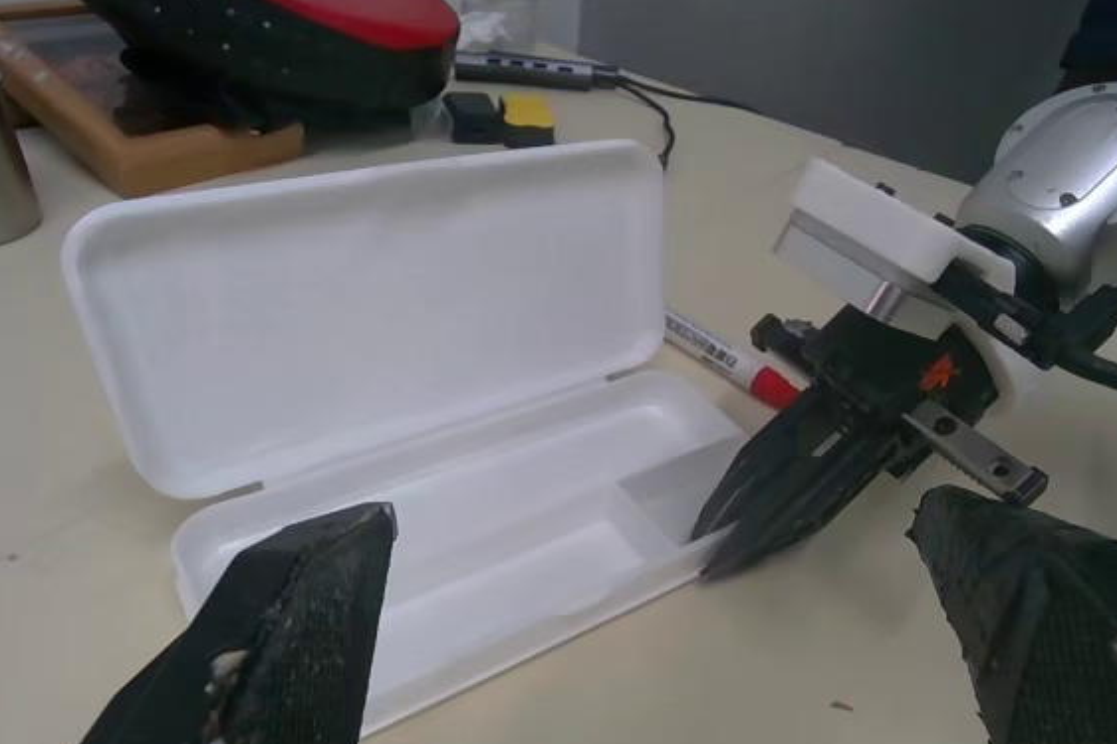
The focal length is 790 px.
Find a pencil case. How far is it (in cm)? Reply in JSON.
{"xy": [421, 496], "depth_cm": 28.1}
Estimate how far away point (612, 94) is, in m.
0.68
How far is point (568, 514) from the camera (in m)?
0.28
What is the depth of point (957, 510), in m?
0.09
